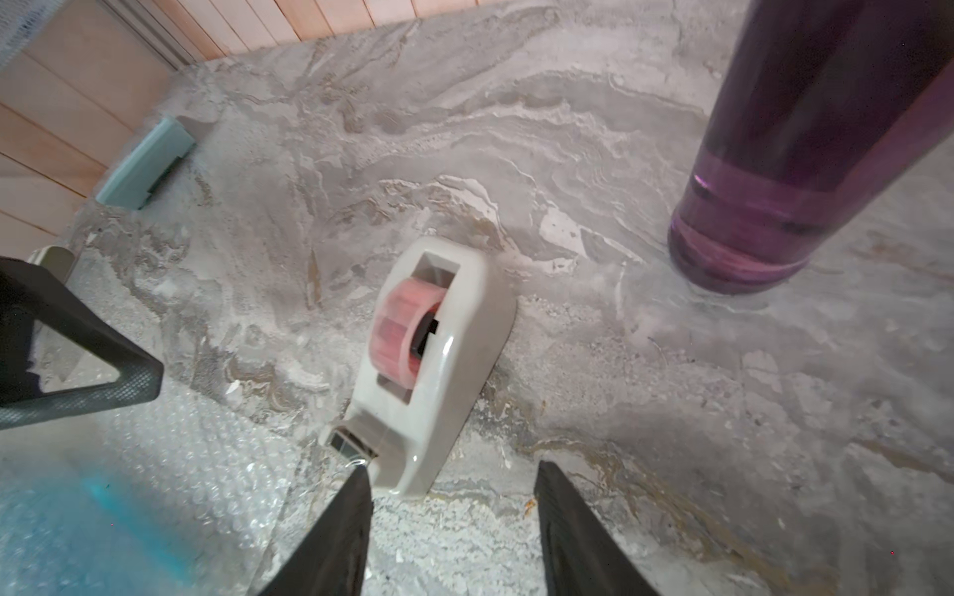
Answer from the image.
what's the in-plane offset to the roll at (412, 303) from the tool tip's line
Centering the claw on the roll means moving it 2.2 cm to the left and 1.8 cm up.
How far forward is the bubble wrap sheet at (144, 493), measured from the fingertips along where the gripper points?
The fingertips would come level with the bubble wrap sheet at (144, 493) after a forward move of 9.1 cm.
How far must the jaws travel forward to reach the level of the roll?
Along where the gripper points, the separation between its tips and the roll is 6.9 cm.
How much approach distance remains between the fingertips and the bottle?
Along the gripper's pointing direction, the bottle lies ahead of the fingertips by 3.0 cm.
